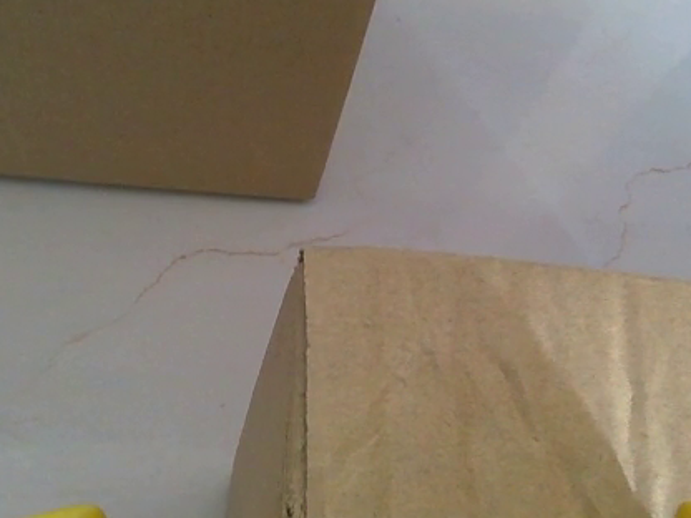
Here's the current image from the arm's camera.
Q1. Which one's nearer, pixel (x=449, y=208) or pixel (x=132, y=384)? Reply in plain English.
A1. Closer: pixel (x=132, y=384)

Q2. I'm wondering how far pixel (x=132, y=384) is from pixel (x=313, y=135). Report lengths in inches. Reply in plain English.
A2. 4.4 inches or so.

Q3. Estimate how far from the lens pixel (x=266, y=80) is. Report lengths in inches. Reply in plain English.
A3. I'd say 8.8 inches.

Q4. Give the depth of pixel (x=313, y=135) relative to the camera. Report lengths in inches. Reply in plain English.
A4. About 9.8 inches from the camera.

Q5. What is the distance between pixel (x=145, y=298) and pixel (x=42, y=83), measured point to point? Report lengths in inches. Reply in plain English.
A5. About 3.2 inches.

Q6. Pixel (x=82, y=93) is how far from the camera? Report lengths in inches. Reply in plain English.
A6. Approximately 8.7 inches.

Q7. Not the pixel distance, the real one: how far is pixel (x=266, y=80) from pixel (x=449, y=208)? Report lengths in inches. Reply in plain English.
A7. It comes to 4.6 inches.

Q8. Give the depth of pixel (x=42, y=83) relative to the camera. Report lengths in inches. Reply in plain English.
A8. Roughly 8.6 inches.

